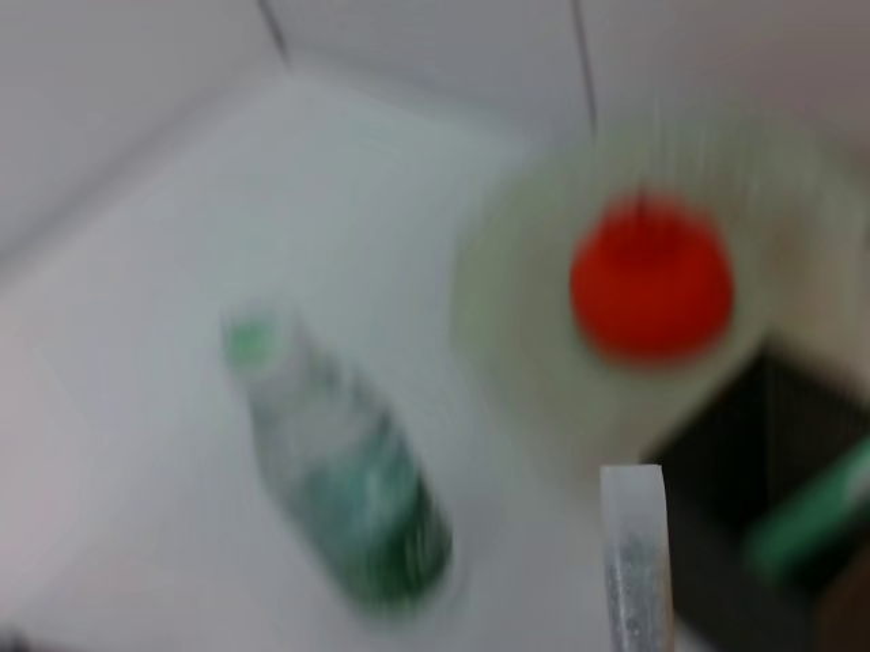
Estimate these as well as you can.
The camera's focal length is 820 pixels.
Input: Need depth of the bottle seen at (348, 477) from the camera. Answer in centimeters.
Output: 32.6 centimeters.
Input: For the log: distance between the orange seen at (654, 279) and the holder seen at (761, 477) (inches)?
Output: 4.7 inches.
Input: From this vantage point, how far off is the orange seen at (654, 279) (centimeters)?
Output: 42.9 centimeters.
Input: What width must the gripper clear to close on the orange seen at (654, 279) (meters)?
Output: 0.087 meters.
